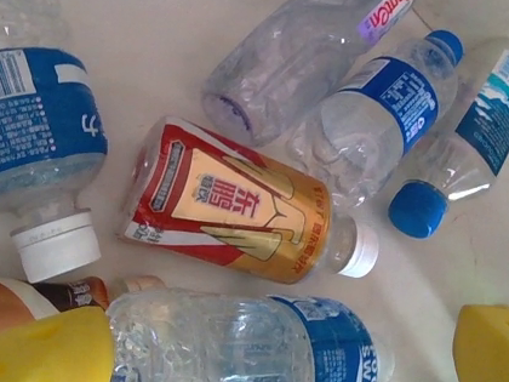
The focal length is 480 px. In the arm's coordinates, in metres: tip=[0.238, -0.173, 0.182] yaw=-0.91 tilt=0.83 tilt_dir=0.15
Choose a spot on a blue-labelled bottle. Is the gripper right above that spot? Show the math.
Blue-labelled bottle: pixel (213, 349)
Spot straight below the gripper: (157, 304)
Gap right in the picture ≈ 0.020 m
Gap up in the picture ≈ -0.017 m
Picture right, in the arm's axes = (cos(yaw), sin(yaw)) = (cos(-0.91), sin(-0.91)) = (0.614, -0.790)
Picture up, in the arm's axes = (-sin(yaw), cos(yaw)) = (0.790, 0.614)
Move = gap right × picture right + gap up × picture up = 0.020 × (0.614, -0.790) + (-0.017) × (0.790, 0.614) = (-0.001, -0.026) m
Goal = tip + move = (0.238, -0.173) + (-0.001, -0.026) = (0.237, -0.199) m
Distance to move = √((-0.001)² + (-0.026)²) = 0.026 m
Lined up (within 0.02 m)? 0.026 ≥ 0.02, so no
